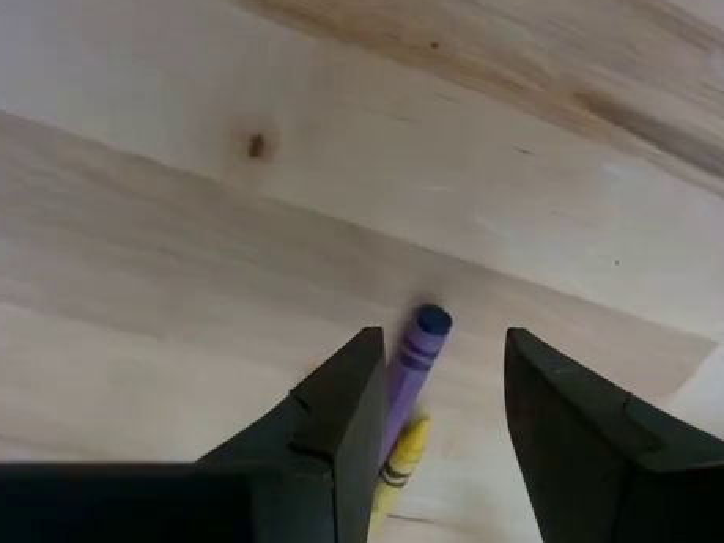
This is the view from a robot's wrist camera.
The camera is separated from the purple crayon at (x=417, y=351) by 12.0cm.
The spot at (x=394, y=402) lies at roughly 12.7cm from the camera.
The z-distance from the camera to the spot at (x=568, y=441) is 7.2cm.
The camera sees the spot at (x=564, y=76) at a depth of 9.0cm.
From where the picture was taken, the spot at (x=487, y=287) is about 11.5cm away.
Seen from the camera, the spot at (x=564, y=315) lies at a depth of 11.9cm.
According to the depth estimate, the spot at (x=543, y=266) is 11.2cm from the camera.
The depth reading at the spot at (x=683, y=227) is 10.6cm.
